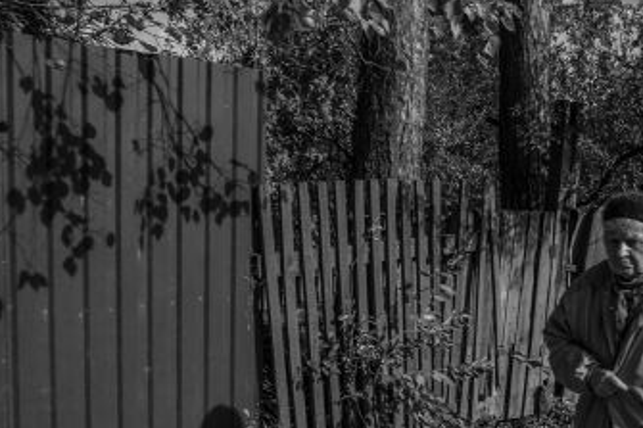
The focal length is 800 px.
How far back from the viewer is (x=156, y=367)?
416 cm

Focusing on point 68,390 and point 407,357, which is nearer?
point 68,390

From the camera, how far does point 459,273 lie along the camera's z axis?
5.29 m

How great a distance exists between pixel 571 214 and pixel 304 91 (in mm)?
3810

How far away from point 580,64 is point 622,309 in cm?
422

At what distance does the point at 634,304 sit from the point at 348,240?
1.88 m

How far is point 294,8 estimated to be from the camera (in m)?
4.13

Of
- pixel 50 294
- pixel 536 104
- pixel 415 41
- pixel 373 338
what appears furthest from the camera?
pixel 536 104

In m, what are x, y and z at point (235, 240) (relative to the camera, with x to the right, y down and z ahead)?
(-0.47, 0.15, 4.40)

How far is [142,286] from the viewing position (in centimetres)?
410

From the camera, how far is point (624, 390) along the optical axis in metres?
3.13

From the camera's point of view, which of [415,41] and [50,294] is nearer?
[50,294]

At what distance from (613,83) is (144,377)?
15.0 ft

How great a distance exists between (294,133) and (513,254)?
4116 mm

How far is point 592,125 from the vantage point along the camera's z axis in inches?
262

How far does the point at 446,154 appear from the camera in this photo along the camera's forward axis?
32.8 ft

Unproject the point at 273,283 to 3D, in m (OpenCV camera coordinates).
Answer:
(-0.27, 0.39, 4.47)

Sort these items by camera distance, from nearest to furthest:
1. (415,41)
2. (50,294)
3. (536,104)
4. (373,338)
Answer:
1. (50,294)
2. (373,338)
3. (415,41)
4. (536,104)

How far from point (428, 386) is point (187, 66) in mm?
2510

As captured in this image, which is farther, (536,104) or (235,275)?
(536,104)

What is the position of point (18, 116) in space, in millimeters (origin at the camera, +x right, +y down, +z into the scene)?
(-1354, -432, 3693)

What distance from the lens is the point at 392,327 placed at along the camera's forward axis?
4901mm

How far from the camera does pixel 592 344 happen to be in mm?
3369
